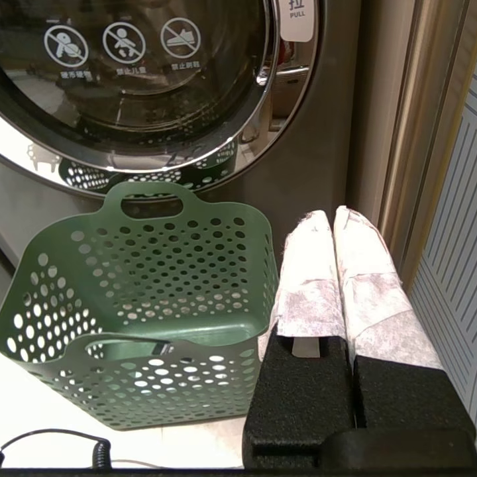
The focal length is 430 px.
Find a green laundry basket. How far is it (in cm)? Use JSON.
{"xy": [131, 323], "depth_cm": 86.7}
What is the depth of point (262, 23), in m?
0.59
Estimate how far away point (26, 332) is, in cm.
61.0
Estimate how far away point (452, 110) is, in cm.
34.9
